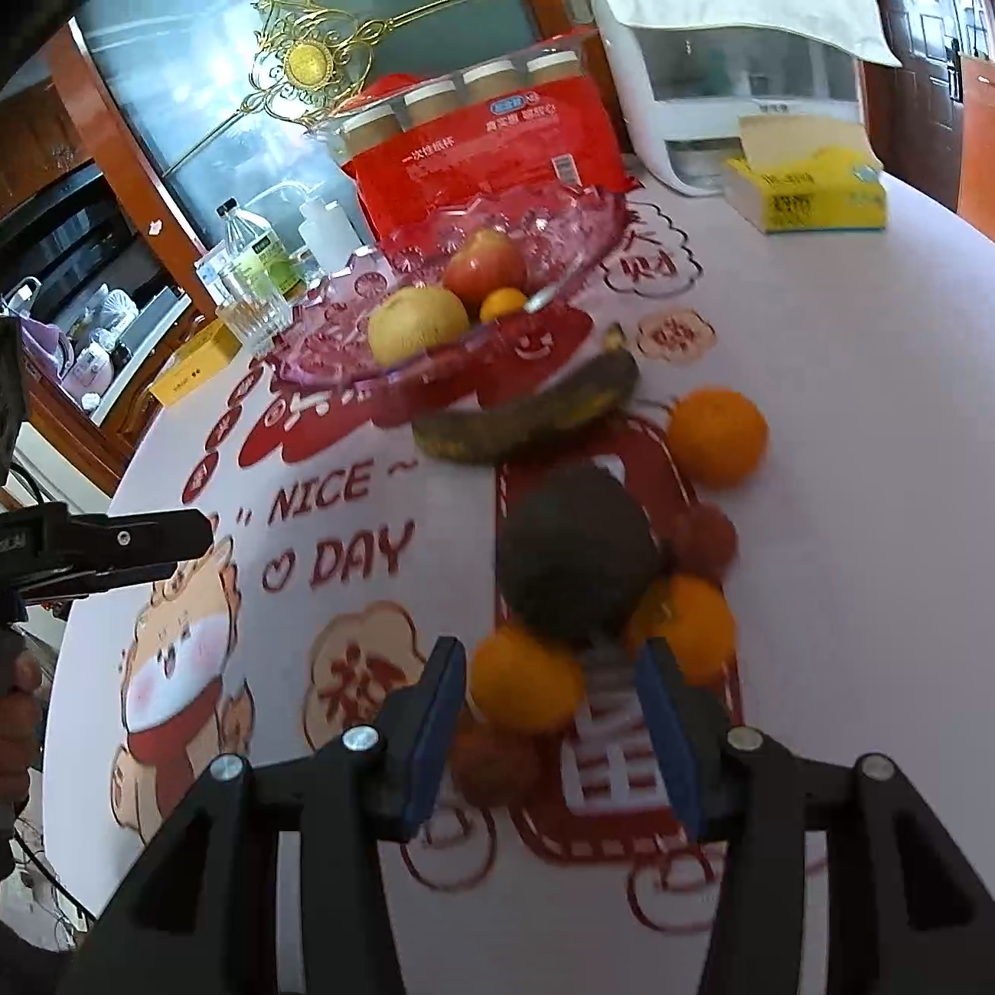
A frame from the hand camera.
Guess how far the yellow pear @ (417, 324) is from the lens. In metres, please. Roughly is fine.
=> 0.26
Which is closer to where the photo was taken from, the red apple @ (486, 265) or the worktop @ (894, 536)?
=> worktop
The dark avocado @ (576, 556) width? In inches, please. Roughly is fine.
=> 2
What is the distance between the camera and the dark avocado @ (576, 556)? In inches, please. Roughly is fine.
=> 6
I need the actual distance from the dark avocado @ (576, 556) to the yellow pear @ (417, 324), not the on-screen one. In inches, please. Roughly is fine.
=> 8
